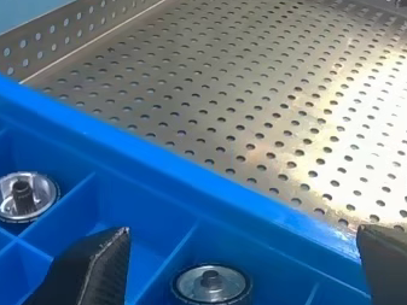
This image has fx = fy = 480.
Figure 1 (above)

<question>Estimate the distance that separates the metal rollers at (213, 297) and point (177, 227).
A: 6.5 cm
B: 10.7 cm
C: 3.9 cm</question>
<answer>C</answer>
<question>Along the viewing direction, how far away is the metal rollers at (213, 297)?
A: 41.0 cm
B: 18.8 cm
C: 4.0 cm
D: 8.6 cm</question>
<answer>B</answer>
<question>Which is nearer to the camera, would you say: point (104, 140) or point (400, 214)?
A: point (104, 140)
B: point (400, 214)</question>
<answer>A</answer>
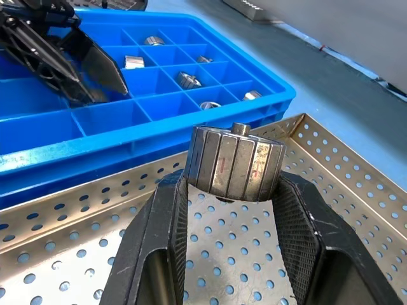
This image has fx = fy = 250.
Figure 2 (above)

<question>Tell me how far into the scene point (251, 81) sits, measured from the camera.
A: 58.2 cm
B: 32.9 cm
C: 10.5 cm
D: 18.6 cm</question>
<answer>B</answer>
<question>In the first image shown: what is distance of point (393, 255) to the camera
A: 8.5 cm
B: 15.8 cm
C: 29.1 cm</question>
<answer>A</answer>
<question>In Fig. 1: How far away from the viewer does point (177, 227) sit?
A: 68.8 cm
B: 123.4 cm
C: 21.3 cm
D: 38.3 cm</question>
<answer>C</answer>
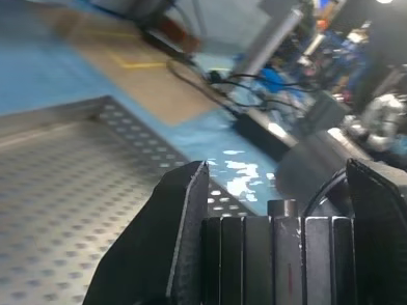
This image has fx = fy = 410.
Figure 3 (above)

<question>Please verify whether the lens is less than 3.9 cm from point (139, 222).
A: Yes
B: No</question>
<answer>B</answer>
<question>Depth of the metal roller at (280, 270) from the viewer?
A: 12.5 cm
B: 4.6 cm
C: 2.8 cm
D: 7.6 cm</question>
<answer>D</answer>
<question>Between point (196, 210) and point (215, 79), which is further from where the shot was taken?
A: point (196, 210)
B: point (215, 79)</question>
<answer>B</answer>
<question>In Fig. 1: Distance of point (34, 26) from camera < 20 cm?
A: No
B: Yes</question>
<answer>A</answer>
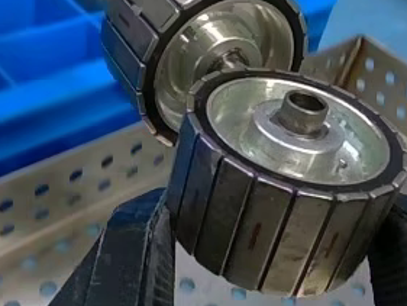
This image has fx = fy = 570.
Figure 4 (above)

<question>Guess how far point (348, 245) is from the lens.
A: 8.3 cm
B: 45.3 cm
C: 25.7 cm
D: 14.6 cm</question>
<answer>A</answer>
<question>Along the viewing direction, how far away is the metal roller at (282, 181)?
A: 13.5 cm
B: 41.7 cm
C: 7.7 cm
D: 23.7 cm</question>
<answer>C</answer>
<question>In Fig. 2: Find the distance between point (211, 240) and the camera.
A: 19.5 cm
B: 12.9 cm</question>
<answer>A</answer>
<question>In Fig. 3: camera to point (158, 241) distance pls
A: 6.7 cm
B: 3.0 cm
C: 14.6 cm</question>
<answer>A</answer>
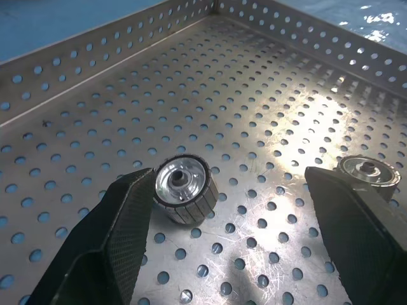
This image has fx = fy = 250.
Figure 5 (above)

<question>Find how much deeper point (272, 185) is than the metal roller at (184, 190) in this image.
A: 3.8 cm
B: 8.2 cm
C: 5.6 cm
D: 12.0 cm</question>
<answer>A</answer>
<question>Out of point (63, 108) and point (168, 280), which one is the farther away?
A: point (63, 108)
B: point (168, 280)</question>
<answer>A</answer>
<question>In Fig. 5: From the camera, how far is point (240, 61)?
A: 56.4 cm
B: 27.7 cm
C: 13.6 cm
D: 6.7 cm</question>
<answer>B</answer>
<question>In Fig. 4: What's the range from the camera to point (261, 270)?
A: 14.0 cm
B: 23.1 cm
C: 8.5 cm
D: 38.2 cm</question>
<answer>C</answer>
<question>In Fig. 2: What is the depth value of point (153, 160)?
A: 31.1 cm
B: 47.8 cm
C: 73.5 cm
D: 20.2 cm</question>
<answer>D</answer>
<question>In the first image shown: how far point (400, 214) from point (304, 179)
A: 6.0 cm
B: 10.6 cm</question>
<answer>A</answer>
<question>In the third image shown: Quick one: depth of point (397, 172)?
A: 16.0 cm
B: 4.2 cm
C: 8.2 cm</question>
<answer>C</answer>
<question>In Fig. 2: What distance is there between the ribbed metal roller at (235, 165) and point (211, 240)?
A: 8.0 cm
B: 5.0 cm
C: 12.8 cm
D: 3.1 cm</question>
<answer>C</answer>
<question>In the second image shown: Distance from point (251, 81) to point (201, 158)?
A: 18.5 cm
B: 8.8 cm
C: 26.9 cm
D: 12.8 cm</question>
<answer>C</answer>
